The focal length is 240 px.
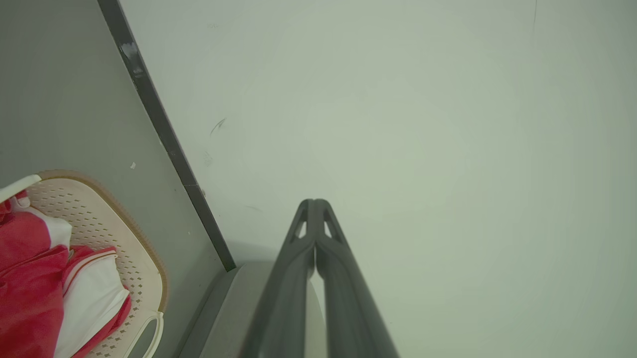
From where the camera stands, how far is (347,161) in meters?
0.593

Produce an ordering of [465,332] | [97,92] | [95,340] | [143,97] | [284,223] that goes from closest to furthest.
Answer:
[95,340], [97,92], [143,97], [284,223], [465,332]

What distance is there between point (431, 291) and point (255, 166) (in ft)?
2.192

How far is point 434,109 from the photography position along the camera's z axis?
0.510m

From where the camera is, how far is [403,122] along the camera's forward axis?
21.01 inches

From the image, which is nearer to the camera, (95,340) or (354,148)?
(95,340)

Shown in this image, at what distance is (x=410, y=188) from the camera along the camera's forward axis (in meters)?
0.608

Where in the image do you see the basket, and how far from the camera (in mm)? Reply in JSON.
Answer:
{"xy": [145, 248], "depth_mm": 382}

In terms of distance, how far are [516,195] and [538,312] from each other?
0.501 meters

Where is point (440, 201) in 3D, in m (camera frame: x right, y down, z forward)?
(0.307, 0.074, 0.610)

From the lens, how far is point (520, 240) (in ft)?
2.061

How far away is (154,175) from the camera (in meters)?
0.579

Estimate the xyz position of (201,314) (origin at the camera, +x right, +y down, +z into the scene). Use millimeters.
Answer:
(-310, 381, 634)

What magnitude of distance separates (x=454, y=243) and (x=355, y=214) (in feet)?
0.935

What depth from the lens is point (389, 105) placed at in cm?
52.0

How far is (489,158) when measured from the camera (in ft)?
1.776

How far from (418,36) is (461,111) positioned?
176mm

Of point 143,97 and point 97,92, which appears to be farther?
point 143,97
